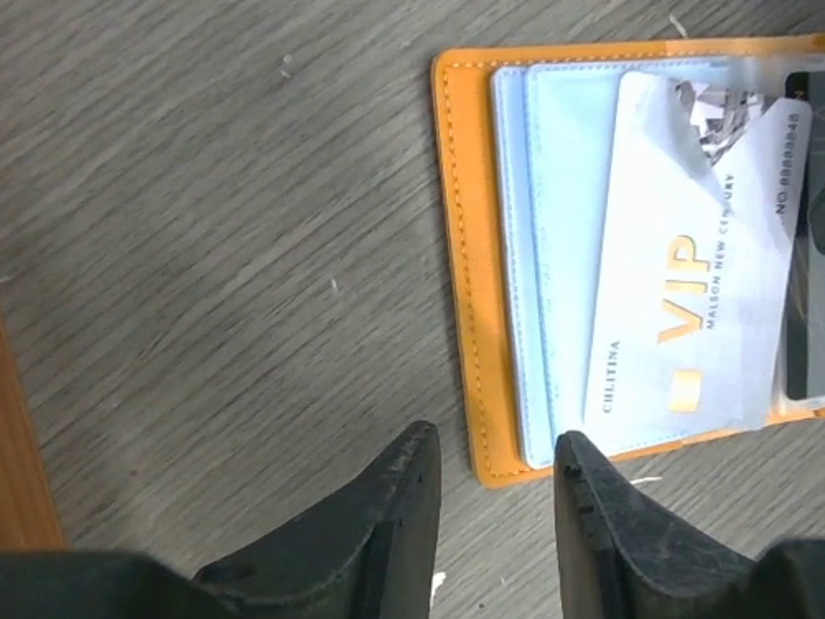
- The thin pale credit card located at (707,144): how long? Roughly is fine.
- approx. 87 mm
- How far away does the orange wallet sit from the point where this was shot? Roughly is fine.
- approx. 156 mm
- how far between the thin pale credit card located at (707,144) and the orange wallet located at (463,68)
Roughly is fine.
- approx. 61 mm
